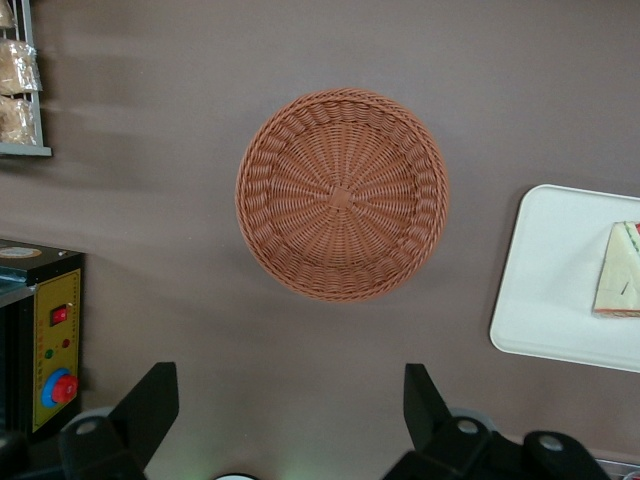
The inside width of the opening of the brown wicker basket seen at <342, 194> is 27 cm.
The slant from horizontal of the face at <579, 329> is 1°.
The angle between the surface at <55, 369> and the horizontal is 89°.
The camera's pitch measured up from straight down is 10°.
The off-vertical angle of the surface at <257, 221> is 39°.
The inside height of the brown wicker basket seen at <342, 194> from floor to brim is 4 cm.
